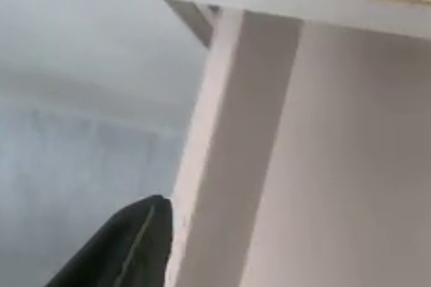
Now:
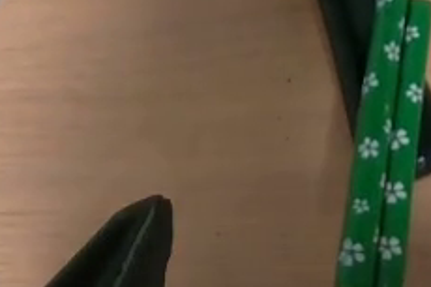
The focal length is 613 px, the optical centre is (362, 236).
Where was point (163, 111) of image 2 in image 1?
out of view
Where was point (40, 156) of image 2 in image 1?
out of view
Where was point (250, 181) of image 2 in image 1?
out of view
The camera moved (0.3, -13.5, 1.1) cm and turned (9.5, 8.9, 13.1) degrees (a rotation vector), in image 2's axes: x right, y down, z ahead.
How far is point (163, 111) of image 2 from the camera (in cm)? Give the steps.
Match in image 1: out of view, so can't triangulate
Depth ≈ 15.5 cm
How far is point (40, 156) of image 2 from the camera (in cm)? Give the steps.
Match in image 1: out of view, so can't triangulate
Depth ≈ 15.2 cm
